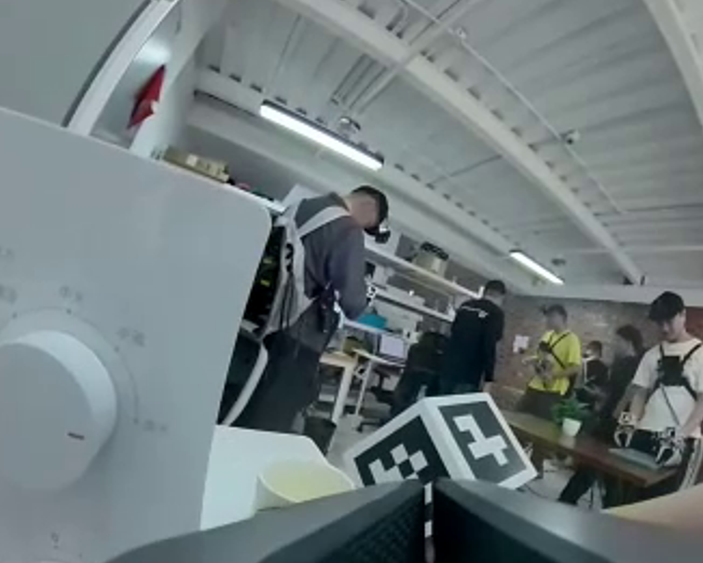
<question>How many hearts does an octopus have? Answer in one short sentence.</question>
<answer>An octopus has three hearts.</answer>
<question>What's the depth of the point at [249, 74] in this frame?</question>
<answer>9.5 ft</answer>
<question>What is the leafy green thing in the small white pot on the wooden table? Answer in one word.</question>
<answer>Plant</answer>
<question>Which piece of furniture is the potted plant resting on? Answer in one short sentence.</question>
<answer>The potted plant is on the brown wooden table.</answer>
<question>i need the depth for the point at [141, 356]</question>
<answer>0.3 ft</answer>
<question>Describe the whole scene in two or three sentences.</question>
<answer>Several people are standing in a workshop-like room with a white beamed ceiling, long lights and shelves along one side. Some of them wear harnesses, and one on the right is working at a wooden table. In the foreground are a white appliance with a round knob, a cube with black-and-white patterns and the dark jaws of a gripper.</answer>
